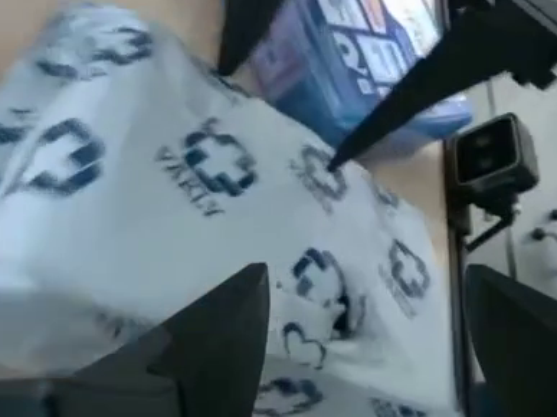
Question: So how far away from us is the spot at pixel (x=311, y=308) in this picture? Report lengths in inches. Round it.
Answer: 6 in.

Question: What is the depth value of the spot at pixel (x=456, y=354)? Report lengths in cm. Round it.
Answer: 26 cm.

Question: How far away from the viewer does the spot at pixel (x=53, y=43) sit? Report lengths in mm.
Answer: 145 mm.

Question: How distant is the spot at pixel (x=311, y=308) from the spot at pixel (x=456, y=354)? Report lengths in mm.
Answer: 156 mm.

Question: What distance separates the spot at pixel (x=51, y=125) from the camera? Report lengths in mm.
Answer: 122 mm.

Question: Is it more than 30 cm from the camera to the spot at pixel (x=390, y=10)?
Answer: No.

